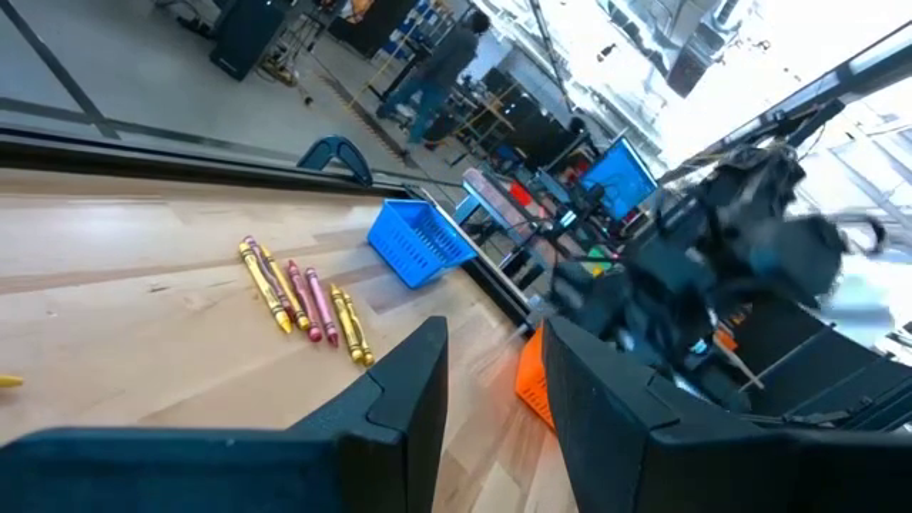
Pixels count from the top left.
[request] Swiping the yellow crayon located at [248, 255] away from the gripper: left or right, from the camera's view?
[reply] left
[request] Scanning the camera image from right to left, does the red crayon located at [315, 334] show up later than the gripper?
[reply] yes
